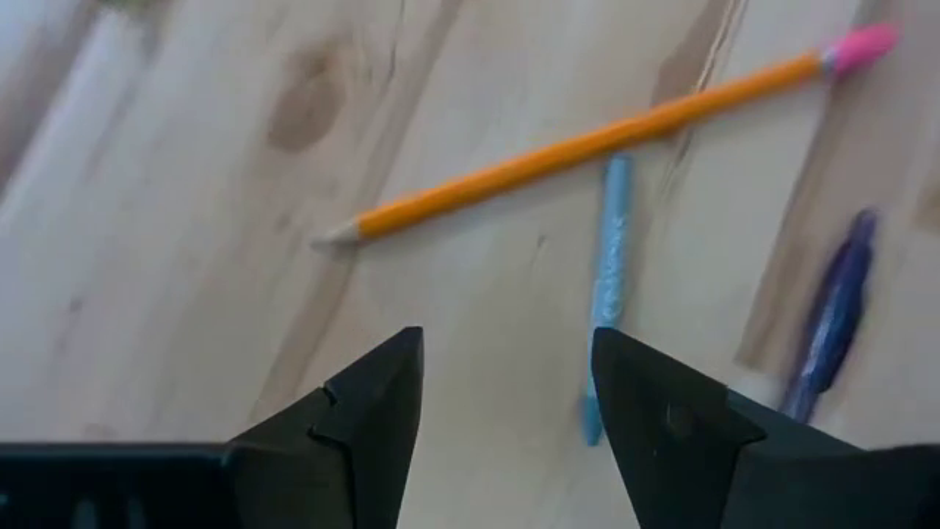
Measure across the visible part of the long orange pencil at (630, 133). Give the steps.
Actual size ≈ 19.7 cm
Opposite edges: (334, 242), (896, 36)
Size in the image = √((896 − 334)² + (242 − 36)²) = 599 px
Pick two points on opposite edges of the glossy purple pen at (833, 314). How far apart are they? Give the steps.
Actual size ≈ 1.5 cm
Opposite edges: (813, 307), (858, 323)
Size in the image = √((858 − 813)² + (323 − 307)²) = 48 px
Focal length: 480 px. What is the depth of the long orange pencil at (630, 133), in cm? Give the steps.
Distance = focal length × actual size ÷ size in the image = 480 × 19.7 ÷ 599 = 15.8 cm
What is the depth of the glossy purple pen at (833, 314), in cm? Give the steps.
Distance = focal length × actual size ÷ size in the image = 480 × 1.5 ÷ 48 = 15.0 cm
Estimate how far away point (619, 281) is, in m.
0.145
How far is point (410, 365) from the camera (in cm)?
8.8
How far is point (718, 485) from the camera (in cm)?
6.2
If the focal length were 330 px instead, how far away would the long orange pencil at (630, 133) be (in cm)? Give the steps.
Distance = focal length × actual size ÷ size in the image = 330 × 19.7 ÷ 599 = 10.9 cm
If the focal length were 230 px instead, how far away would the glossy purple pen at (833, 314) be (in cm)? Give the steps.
Distance = focal length × actual size ÷ size in the image = 230 × 1.5 ÷ 48 = 7.2 cm
